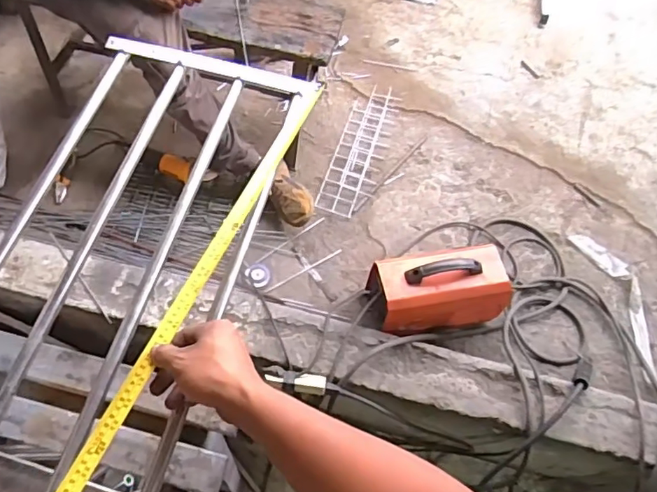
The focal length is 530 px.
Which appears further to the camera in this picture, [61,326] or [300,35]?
[300,35]

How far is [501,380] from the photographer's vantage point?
49.99 inches

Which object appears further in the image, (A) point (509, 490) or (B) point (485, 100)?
(B) point (485, 100)

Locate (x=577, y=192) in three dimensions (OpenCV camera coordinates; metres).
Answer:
(0.794, -0.171, 1.742)

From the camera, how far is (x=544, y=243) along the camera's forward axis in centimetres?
160.8

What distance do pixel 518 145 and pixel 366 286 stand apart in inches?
30.83

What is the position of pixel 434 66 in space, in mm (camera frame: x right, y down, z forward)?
(381, -647, 1935)

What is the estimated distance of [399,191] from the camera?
5.392 feet

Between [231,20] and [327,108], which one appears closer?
[231,20]

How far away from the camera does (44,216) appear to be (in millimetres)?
1453

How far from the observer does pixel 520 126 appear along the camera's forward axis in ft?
6.145

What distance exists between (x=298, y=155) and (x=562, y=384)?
951 mm

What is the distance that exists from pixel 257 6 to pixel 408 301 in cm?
85.8

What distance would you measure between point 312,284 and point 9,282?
0.764 meters

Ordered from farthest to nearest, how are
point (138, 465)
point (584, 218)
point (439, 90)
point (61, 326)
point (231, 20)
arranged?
point (439, 90), point (584, 218), point (231, 20), point (61, 326), point (138, 465)

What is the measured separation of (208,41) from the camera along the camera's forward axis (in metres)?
1.362

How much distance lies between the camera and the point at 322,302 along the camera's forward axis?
1420 millimetres

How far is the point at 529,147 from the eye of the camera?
183.0 centimetres

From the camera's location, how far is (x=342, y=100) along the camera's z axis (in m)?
1.797

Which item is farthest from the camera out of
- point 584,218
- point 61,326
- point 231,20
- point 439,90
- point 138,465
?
point 439,90

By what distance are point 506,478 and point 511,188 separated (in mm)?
859

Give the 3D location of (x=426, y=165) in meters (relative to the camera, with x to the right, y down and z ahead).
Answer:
(0.310, -0.257, 1.707)

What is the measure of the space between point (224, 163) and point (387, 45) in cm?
87.2
